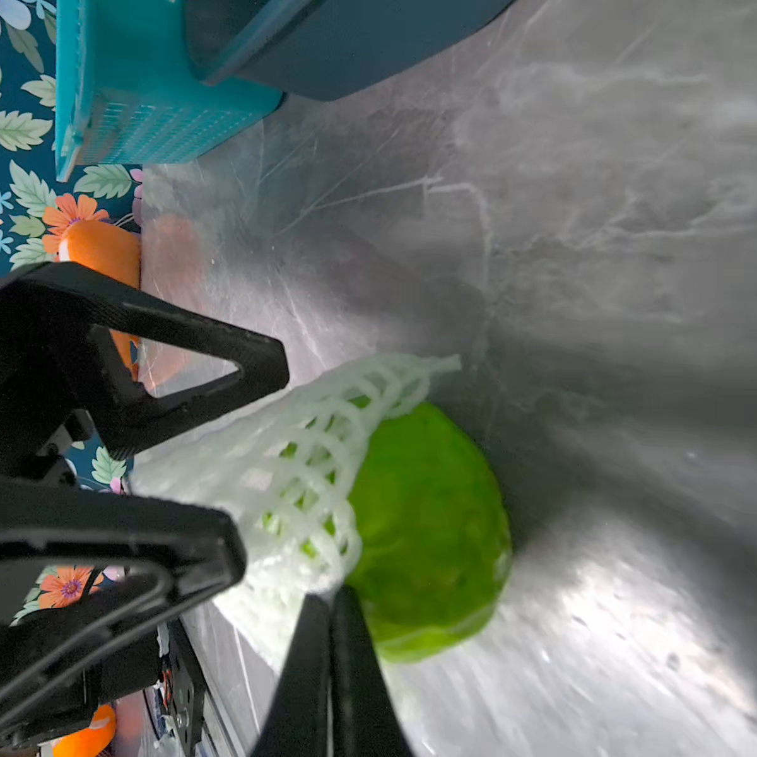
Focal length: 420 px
Along the direction of approach, how far does the blue basket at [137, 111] lie ahead of the tips? Give it in millimetres. Format: JSON
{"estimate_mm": 192}

Could you work out how far sideways the hand has to go to line up with the blue basket? Give it in millimetres. Format: JSON Positive means right.
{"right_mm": -98}

Where does the blue basket lie vertically with respect to the gripper's line of approach, according to the wrist camera? Give it in millimetres. Format: JSON Count down as positive.
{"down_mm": -101}

